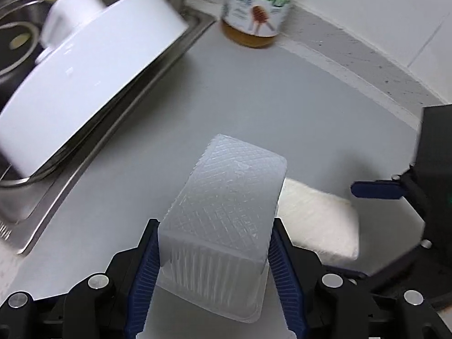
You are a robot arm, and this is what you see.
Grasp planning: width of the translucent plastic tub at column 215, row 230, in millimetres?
Best guess: 42 millimetres.
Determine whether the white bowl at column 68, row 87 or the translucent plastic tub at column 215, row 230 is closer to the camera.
Pretty sure it's the translucent plastic tub.
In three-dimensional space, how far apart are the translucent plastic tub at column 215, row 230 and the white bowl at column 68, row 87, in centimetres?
I'd say 13.5 centimetres.
